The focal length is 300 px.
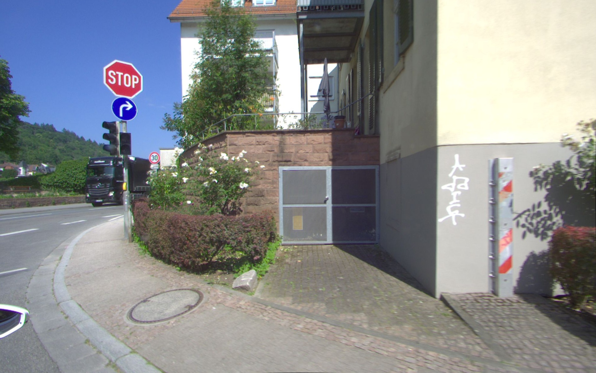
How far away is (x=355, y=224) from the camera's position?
6.56 metres

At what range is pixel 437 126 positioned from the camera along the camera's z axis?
11.6 ft

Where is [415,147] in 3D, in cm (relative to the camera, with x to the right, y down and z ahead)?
(167, -61, 433)

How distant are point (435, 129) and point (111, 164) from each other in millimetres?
26852

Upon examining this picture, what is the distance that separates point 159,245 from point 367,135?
5517 millimetres

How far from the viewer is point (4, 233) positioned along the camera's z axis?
32.2 ft

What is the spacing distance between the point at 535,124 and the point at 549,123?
5.6 inches

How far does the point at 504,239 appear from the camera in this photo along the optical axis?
11.1 ft

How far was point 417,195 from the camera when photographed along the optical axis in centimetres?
424

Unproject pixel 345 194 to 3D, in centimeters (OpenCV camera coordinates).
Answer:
(126, 6, 811)

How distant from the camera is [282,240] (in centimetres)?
660

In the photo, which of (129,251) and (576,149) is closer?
(576,149)

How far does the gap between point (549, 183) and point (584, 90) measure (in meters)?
1.05

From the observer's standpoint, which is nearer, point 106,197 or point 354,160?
point 354,160

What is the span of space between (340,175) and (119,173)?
23.1 metres

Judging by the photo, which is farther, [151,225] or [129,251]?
[129,251]

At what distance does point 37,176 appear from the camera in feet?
93.1

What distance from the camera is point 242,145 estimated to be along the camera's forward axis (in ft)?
21.7

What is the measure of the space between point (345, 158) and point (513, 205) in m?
3.54

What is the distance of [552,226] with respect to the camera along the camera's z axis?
134 inches

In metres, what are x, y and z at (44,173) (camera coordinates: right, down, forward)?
(-24.11, -1.68, 28.93)

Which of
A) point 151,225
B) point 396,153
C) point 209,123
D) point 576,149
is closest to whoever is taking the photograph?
point 576,149

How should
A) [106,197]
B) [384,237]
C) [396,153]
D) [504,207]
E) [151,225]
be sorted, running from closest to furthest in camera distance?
[504,207]
[396,153]
[151,225]
[384,237]
[106,197]
